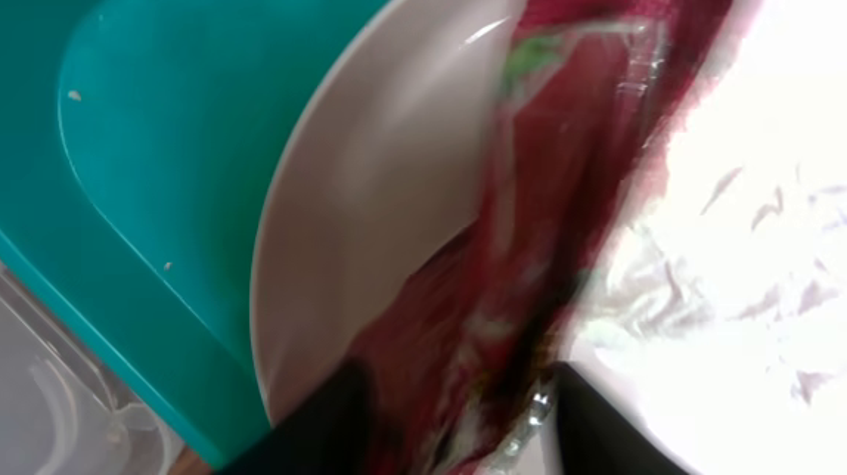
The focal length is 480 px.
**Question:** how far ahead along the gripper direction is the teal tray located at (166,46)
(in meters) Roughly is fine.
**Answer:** ~0.04 m

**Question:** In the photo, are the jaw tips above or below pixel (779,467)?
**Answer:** above

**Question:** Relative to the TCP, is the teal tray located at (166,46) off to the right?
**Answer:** no

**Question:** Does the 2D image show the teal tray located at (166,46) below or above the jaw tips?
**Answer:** above

